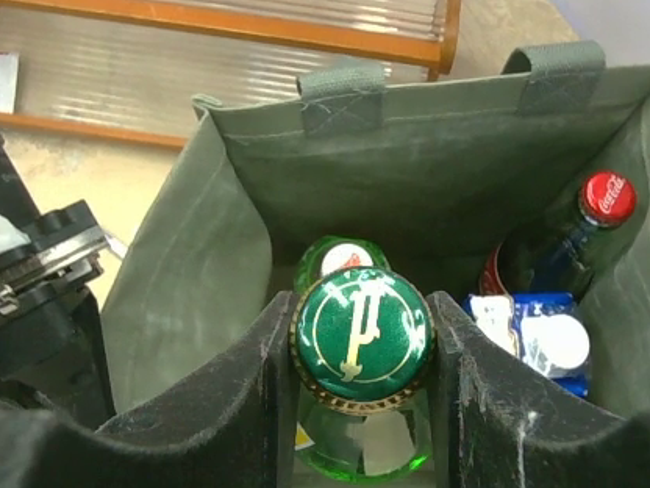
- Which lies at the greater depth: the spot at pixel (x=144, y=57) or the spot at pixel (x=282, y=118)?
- The spot at pixel (x=144, y=57).
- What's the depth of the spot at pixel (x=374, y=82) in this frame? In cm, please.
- 28.4 cm.
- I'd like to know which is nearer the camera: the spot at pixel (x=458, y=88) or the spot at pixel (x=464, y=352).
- The spot at pixel (x=464, y=352).
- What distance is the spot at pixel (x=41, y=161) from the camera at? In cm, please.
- 62.5 cm.
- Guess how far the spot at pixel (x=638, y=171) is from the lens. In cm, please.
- 30.7 cm.
